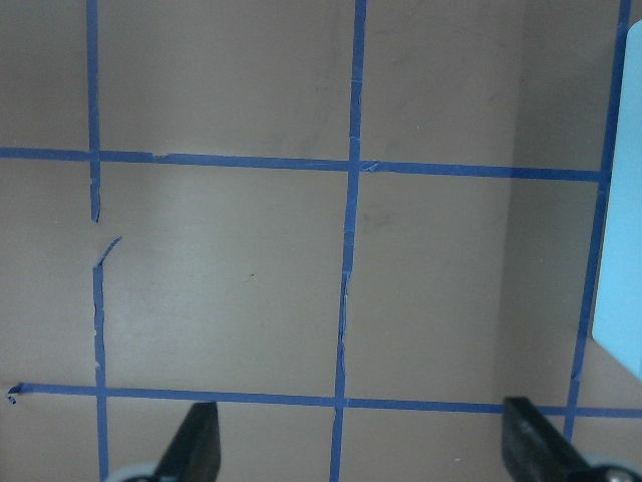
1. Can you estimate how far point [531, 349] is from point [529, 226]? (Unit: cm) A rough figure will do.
About 13 cm.
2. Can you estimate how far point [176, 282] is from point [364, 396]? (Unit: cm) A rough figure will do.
About 22 cm.
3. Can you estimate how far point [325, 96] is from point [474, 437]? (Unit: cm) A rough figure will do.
About 38 cm.
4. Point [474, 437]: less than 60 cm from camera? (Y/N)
Y.
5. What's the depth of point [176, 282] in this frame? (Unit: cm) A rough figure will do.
About 46 cm.
